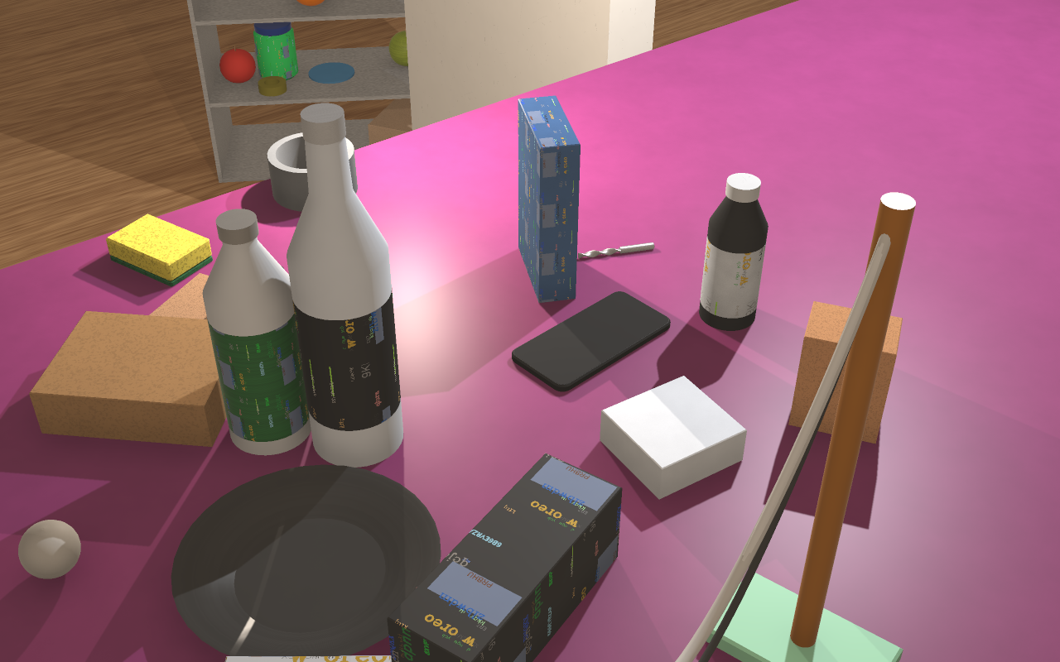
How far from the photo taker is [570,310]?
1158 mm

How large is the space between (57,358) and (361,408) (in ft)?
0.93

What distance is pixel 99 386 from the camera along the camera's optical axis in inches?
39.12

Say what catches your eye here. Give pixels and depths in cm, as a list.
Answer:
- box (133,381): 99.9 cm
- sponge (159,250): 119.0 cm

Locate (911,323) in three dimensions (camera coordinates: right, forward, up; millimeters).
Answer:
(363, 1144, 7)

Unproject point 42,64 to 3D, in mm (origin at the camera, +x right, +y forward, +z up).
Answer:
(-1242, 3064, 679)

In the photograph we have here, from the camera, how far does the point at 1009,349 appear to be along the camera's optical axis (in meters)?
1.11

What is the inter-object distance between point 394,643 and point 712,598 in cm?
24.1

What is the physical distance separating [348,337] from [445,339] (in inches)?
8.86

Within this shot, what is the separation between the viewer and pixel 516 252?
123.8 cm

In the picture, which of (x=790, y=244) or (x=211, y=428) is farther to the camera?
(x=790, y=244)

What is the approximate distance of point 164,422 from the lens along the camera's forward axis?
3.249 ft

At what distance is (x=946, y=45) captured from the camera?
165.5cm

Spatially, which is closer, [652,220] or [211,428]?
[211,428]

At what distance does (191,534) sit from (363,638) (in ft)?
0.55

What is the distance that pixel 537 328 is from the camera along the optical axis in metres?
1.13

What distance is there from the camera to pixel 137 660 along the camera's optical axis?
0.83 m

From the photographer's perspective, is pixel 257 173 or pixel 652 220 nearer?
pixel 652 220
